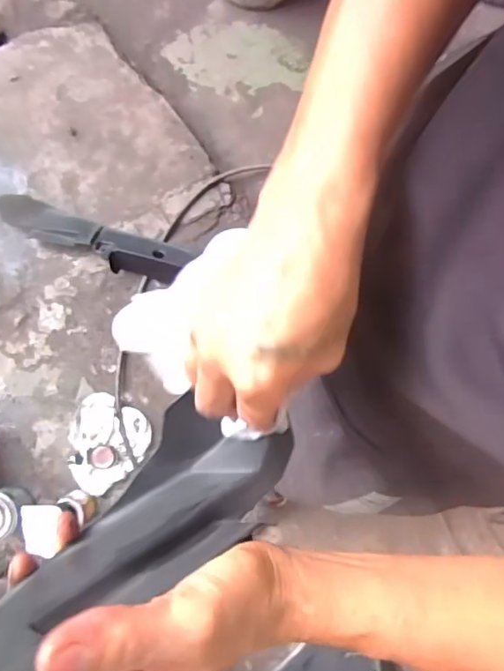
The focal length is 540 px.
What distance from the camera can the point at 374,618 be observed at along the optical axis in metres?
0.272

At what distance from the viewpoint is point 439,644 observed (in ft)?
0.895

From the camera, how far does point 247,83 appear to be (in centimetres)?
143.4

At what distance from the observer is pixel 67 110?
1.371 m

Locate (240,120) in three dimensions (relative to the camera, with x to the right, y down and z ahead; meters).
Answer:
(-0.033, -0.573, 1.427)

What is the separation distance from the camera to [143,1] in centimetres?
145.1

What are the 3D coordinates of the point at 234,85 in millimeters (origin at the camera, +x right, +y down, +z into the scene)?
(-50, -675, 1441)

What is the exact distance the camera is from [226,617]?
23.1 centimetres

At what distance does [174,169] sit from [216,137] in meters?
0.152

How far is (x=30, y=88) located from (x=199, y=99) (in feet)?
1.422

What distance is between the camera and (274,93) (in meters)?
1.428

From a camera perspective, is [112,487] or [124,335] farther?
[112,487]

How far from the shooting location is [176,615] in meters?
0.219

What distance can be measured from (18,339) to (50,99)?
629 mm

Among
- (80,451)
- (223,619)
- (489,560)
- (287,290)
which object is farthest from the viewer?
(80,451)

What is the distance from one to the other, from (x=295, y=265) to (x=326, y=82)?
0.329 ft

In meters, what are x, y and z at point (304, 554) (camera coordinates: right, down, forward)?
(0.027, 0.115, 0.289)

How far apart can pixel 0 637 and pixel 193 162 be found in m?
1.273

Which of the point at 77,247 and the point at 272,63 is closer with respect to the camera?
the point at 77,247

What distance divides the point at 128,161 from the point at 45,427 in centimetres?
68.2

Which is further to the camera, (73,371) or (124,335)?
(73,371)

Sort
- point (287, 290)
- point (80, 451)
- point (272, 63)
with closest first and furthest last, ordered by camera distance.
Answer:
point (287, 290)
point (80, 451)
point (272, 63)

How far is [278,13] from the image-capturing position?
141.2 cm
